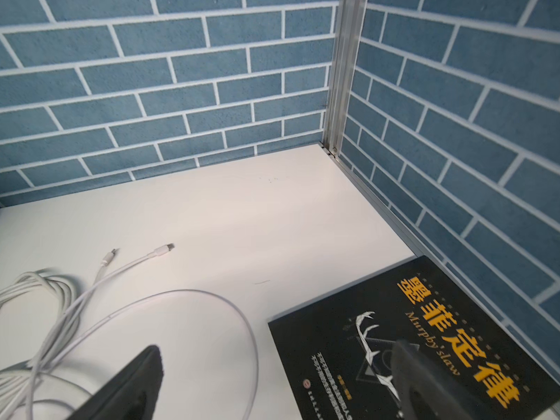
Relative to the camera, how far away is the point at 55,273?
0.968ft

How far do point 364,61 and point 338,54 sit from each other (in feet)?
0.160

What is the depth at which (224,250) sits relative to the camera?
12.81 inches

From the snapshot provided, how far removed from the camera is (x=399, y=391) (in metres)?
0.087

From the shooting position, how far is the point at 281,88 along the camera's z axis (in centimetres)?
45.7

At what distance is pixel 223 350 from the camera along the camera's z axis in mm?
235

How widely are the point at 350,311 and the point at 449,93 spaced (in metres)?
0.276

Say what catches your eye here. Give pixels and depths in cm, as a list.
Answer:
- black book (404, 327): 24.2 cm

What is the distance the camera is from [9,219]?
361 millimetres

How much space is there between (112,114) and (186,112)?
118 mm

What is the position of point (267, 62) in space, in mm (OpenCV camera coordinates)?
(-22, -242, 422)

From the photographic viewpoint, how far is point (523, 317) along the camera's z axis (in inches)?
10.82

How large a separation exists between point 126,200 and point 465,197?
510 mm

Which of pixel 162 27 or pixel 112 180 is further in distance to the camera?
pixel 112 180

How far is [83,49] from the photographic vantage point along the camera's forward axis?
0.329 meters

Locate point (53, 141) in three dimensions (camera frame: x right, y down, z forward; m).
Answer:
(-0.376, -0.105, 0.378)

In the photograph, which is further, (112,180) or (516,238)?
(112,180)
